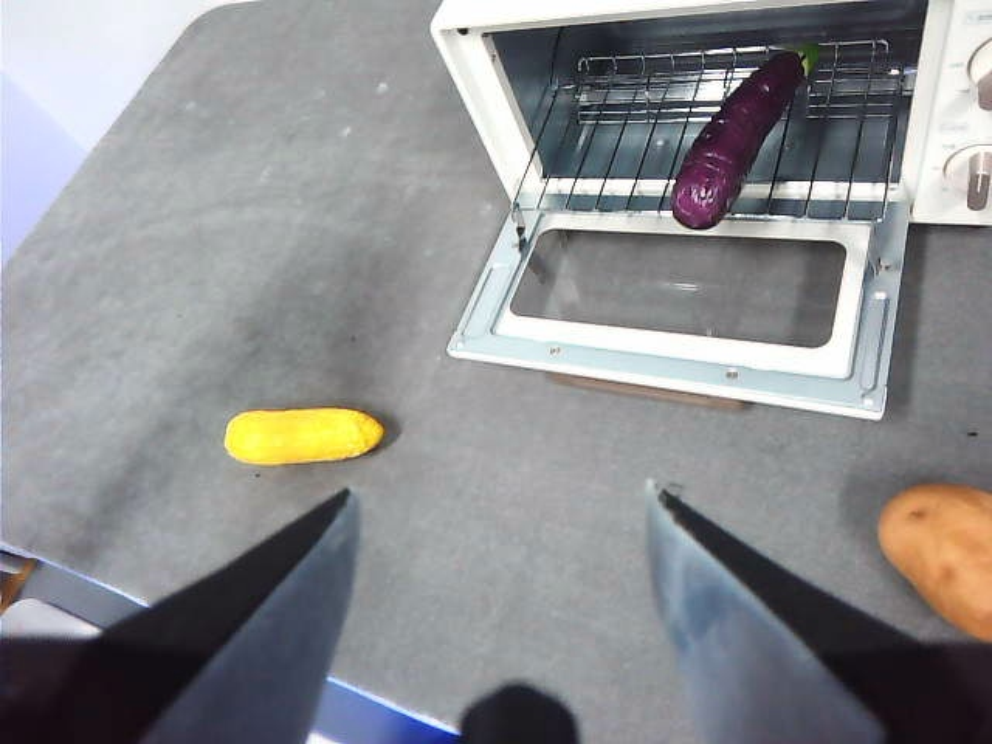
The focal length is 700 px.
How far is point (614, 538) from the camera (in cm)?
45.1
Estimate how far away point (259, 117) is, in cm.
82.3
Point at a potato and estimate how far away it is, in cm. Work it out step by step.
Pixel: (941, 552)
Edge pixels: (934, 484), (934, 611)
Size in pixels = 611 − 484 = 127 px
Real size ≈ 6.4 cm
Distance = focal length × real size / size in pixels = 700 × 6.4 / 127 = 35.3 cm
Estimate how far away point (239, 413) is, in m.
0.608
